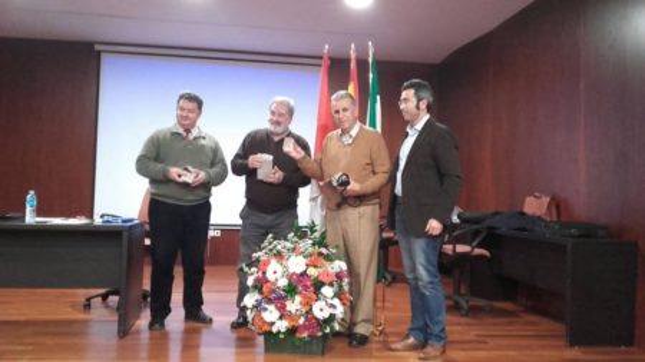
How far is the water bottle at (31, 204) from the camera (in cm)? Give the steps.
Edges: (31, 189), (30, 223)
True size ≈ 20.0 cm
Size in the image = √((31 - 30)² + (223 - 189)²) = 34 px
Focal length ≈ 550 px
Depth = focal length × true size / size in the image = 550 × 20.0 / 34 = 323.5 cm
